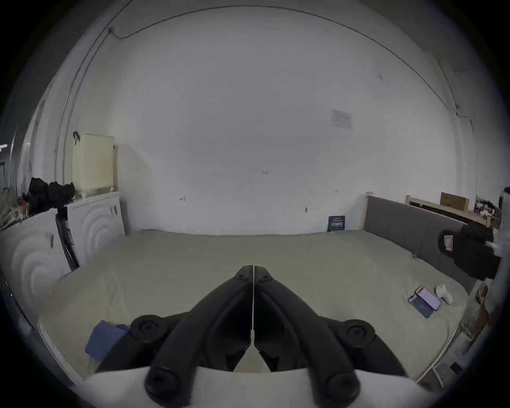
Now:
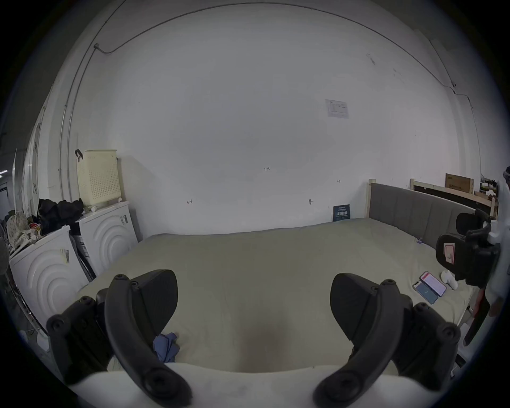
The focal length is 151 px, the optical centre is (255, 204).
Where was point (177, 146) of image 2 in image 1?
[176, 140]
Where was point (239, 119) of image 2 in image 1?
[242, 119]
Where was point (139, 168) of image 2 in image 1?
[134, 158]
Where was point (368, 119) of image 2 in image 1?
[370, 133]
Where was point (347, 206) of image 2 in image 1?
[343, 217]
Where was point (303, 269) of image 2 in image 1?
[295, 277]
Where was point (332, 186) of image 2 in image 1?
[329, 196]
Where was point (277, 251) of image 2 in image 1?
[269, 258]
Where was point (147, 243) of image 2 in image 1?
[135, 237]
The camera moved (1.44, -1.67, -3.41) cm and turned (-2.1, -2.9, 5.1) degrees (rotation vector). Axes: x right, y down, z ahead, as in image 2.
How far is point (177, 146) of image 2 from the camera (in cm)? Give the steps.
Same point in image 1: (176, 140)
Lens distortion: too large to triangulate
Depth by eye ≈ 104.2 cm
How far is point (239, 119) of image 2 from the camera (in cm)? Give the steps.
Same point in image 1: (242, 119)
Lens distortion: too large to triangulate
Depth by eye ≈ 101.5 cm
